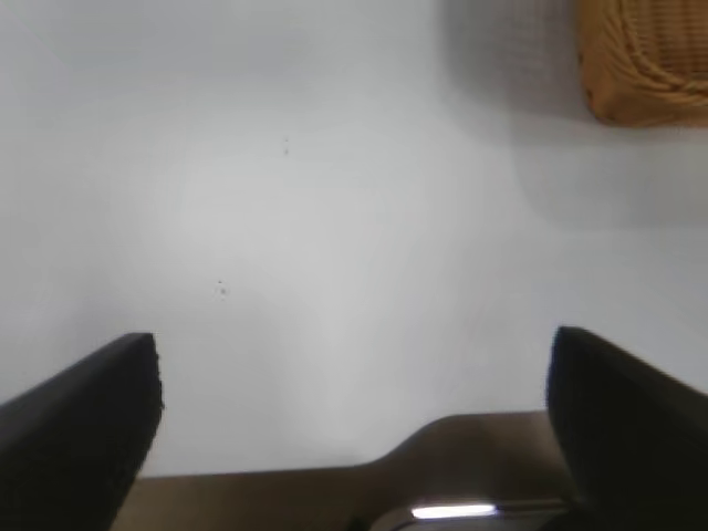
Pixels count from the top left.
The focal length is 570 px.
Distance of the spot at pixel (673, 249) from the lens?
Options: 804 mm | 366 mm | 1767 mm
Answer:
366 mm
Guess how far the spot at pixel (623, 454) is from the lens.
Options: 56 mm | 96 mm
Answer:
96 mm
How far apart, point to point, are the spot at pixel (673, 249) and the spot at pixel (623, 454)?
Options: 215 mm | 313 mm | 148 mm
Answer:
313 mm
